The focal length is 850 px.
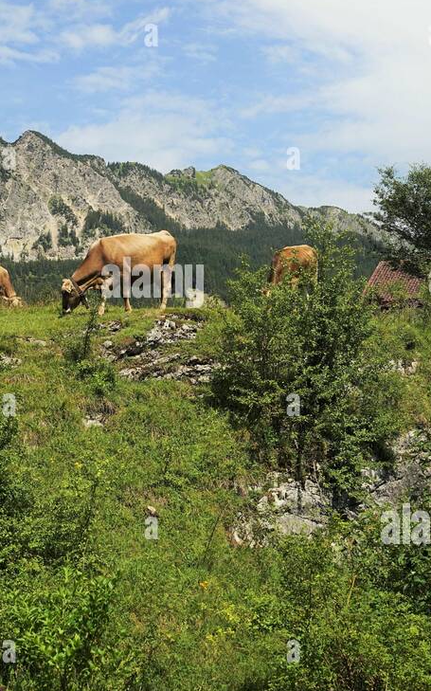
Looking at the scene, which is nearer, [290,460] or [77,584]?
[77,584]

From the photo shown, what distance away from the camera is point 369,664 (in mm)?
8393

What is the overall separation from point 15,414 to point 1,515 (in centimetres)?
456

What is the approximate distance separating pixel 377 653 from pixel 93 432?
10.3 m

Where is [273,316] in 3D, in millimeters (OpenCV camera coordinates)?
(1282, -662, 19110)

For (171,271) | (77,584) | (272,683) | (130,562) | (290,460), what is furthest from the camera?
(171,271)

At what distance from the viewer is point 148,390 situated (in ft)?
63.2

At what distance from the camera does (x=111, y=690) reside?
819 centimetres

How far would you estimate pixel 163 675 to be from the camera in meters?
10.8

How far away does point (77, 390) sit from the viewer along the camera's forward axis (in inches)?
735

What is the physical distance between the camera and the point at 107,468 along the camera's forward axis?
16163mm

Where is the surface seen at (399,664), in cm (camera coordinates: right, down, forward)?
(172, 300, 817)

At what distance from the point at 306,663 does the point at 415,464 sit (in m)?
10.7

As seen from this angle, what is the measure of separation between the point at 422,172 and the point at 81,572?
38575mm

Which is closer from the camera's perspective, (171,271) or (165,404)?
(165,404)

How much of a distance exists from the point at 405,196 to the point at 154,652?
118 feet

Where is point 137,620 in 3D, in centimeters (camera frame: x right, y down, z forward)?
(-116, 408, 1258)

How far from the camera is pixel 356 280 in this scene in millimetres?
20422

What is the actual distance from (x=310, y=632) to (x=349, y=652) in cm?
49

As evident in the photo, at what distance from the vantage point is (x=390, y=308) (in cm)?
2505

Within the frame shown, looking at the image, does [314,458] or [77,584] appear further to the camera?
[314,458]

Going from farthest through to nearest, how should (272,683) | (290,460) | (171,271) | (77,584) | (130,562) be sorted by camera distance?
(171,271)
(290,460)
(130,562)
(272,683)
(77,584)

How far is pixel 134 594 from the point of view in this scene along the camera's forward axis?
512 inches
